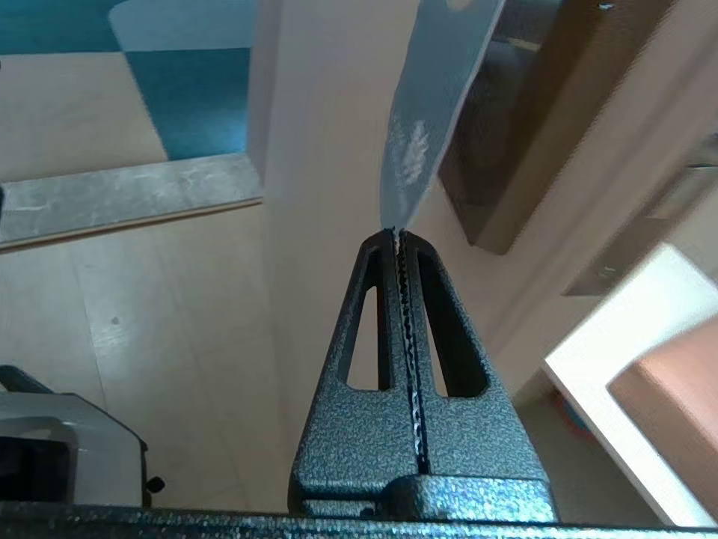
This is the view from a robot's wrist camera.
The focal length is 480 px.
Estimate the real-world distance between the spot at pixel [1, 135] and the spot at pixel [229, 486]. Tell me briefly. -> Looks like 129.2 centimeters.
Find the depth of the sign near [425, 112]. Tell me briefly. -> 18.8 centimeters from the camera.
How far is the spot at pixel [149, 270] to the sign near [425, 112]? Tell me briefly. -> Roughly 119.8 centimeters.
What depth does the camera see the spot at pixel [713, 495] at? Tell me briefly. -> Looks like 63.3 centimeters.
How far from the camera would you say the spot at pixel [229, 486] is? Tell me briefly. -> Close to 94.1 centimeters.
